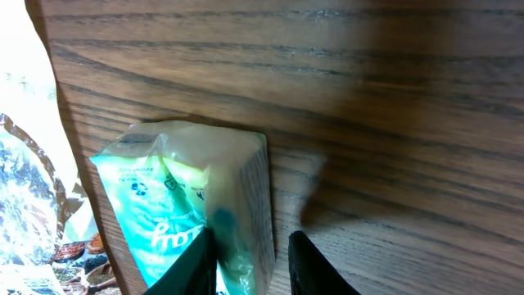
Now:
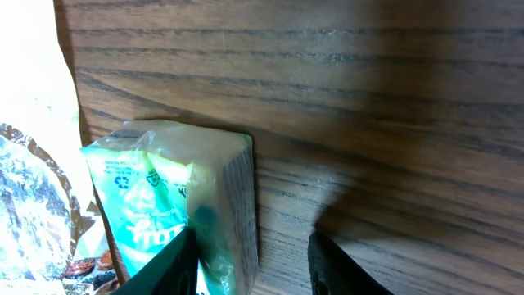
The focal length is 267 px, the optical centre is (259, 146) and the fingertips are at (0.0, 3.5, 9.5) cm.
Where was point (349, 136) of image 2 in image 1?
[337, 101]
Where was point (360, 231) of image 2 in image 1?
[352, 203]
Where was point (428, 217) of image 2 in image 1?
[420, 185]
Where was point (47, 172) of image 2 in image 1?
[28, 153]
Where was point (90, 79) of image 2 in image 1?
[65, 52]
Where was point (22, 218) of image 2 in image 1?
[5, 201]
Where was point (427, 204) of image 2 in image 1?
[419, 171]
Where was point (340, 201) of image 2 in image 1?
[330, 172]
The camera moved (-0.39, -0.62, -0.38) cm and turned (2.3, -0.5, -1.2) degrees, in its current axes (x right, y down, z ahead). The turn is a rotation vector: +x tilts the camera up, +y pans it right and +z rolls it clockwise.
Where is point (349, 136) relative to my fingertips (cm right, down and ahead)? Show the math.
Same point in image 1: (337, 101)
Lens distortion: small
With the camera's turn undone = (337, 101) rotated by (-2.3, 0.5, 1.2) degrees = (340, 114)
Shift in y = 114 − 136 = -22 px
Pixels from centre = 114 − 146 = -32 px
Depth = (focal length × move down − pixels from centre × move ahead) ÷ shift = (267 × (-0.62) − (-32) × (-0.38)) ÷ (-22) = (-165.54 − 12.16) ÷ (-22) = -177.7 ÷ (-22) = 8.1 cm
Right of the camera = (x − centre x) × depth ÷ focal length = (349 − 259) × 8.1 ÷ 267 = 2.7 cm
Down from the camera = (y − centre y) × depth ÷ focal length = (136 − 146) × 8.1 ÷ 267 = -0.3 cm
From the fingertips = (right, down, depth) − fingertips = (2.7, -0.3, 8.1) − (0.0, 3.5, 9.5) = (2.7, -3.8, -1.4) cm
Between the fingers? no
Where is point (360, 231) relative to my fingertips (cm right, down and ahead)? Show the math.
Same point in image 1: (352, 203)
Lens distortion: small
With the camera's turn undone = (352, 203) rotated by (-2.3, 0.5, 1.2) degrees = (354, 216)
Shift in y = 216 − 231 = -15 px
Pixels from centre = 216 − 146 = 70 px
Depth = (focal length × move down − pixels from centre × move ahead) ÷ shift = (267 × (-0.62) − 70 × (-0.38)) ÷ (-15) = (-165.54 − (-26.6)) ÷ (-15) = -138.94 ÷ (-15) = 9.3 cm
Right of the camera = (x − centre x) × depth ÷ focal length = (360 − 259) × 9.3 ÷ 267 = 3.5 cm
Down from the camera = (y − centre y) × depth ÷ focal length = (231 − 146) × 9.3 ÷ 267 = 3.0 cm
From the fingertips = (right, down, depth) − fingertips = (3.5, 3.0, 9.3) − (0.0, 3.5, 9.5) = (3.5, -0.5, -0.2) cm
Between the fingers? maybe
